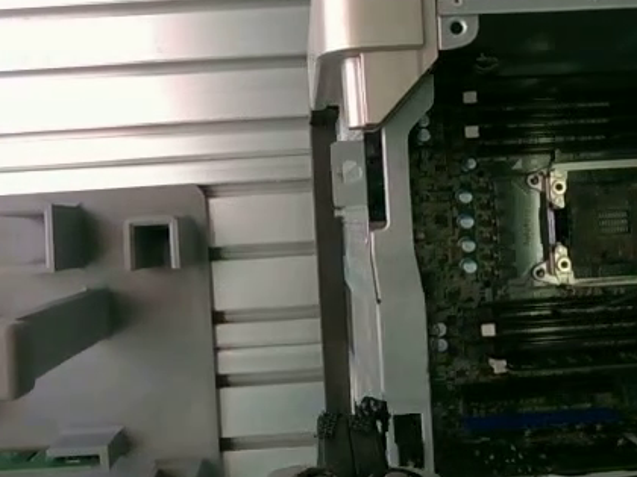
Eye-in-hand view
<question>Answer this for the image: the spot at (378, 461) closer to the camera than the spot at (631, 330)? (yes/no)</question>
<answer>yes</answer>
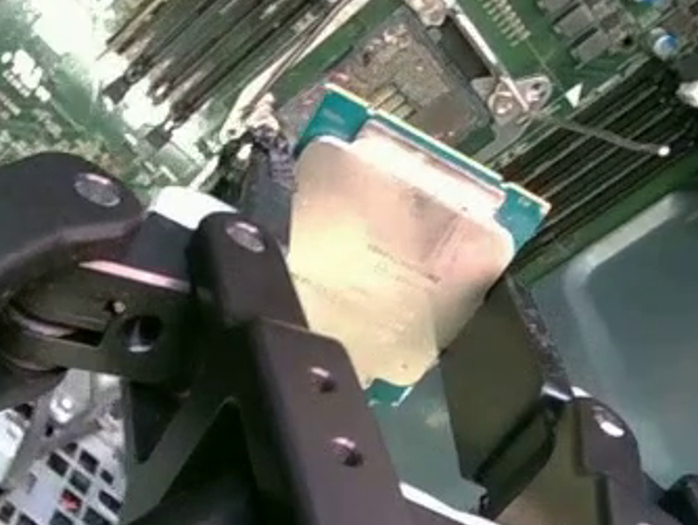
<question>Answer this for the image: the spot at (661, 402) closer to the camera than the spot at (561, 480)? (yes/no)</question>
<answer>no</answer>
